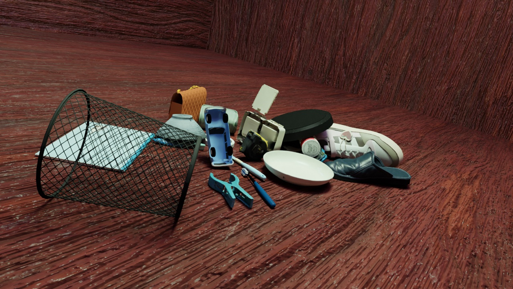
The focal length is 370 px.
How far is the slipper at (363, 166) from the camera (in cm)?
103.3
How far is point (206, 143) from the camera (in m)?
1.042
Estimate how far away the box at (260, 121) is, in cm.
104.3
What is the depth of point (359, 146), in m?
1.088
